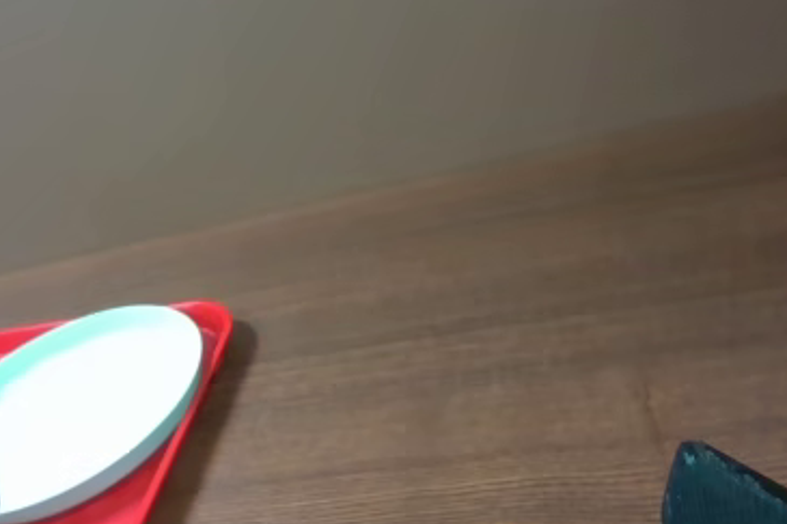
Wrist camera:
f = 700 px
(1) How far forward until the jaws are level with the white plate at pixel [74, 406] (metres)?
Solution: 0.289 m forward.
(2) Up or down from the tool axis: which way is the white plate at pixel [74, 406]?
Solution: Go down.
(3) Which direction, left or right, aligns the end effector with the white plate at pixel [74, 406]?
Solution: Looks like left.
